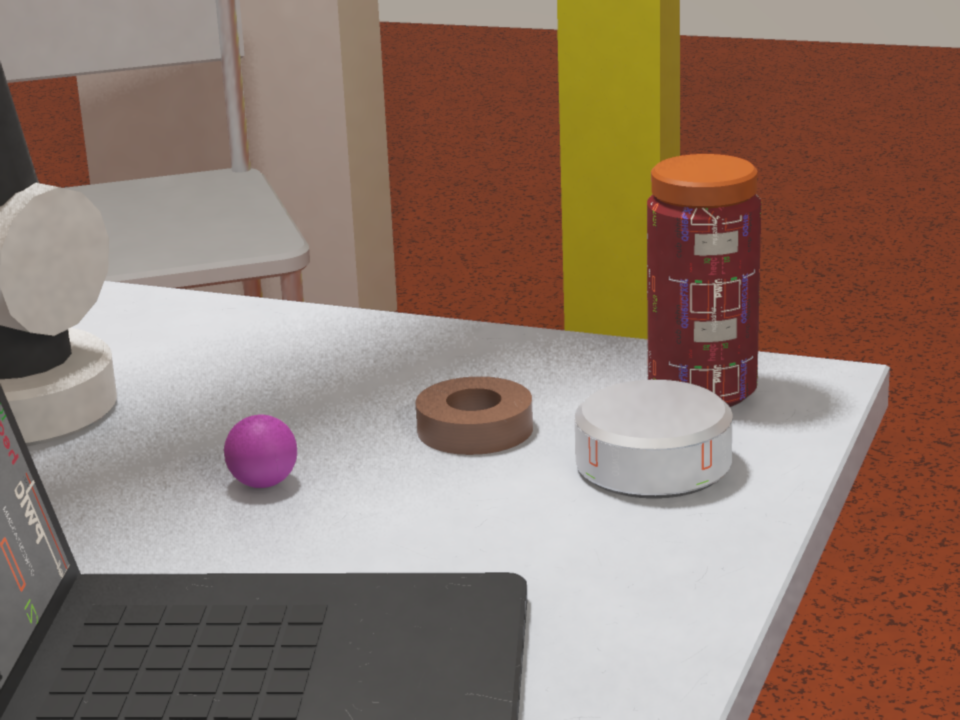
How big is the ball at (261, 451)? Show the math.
Physical size ≈ 3.9 cm
Edges: (224, 451), (297, 451)
Size in the image = 297 - 224 = 73 px
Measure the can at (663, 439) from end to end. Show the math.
Physical size ≈ 8.3 cm
Edges: (575, 439), (731, 439)
Size in the image = 731 - 575 = 156 px
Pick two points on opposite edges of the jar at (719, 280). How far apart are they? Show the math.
Physical size ≈ 6.4 cm
Edges: (647, 280), (759, 280)
Size in the image = 759 - 647 = 112 px
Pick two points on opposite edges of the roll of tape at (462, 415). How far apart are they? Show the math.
Physical size ≈ 6.6 cm
Edges: (416, 415), (532, 415)
Size in the image = 532 - 416 = 116 px
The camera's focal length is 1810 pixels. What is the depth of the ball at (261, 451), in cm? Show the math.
Depth = focal length × physical size / size in the image = 1810 × 3.9 / 73 = 96.7 cm
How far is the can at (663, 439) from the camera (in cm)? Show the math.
Depth = focal length × physical size / size in the image = 1810 × 8.3 / 156 = 96.3 cm
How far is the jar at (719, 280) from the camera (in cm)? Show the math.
Depth = focal length × physical size / size in the image = 1810 × 6.4 / 112 = 103.4 cm
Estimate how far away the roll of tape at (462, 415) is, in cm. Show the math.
Depth = focal length × physical size / size in the image = 1810 × 6.6 / 116 = 103.0 cm
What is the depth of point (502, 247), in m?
3.677
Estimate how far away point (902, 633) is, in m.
2.260
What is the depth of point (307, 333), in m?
1.191
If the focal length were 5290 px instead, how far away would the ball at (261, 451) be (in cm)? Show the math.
Depth = focal length × physical size / size in the image = 5290 × 3.9 / 73 = 282.6 cm
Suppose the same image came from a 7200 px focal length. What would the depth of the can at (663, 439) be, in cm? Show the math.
Depth = focal length × physical size / size in the image = 7200 × 8.3 / 156 = 383.1 cm
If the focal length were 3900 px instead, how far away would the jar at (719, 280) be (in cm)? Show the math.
Depth = focal length × physical size / size in the image = 3900 × 6.4 / 112 = 222.9 cm
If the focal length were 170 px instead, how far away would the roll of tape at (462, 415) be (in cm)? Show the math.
Depth = focal length × physical size / size in the image = 170 × 6.6 / 116 = 9.7 cm
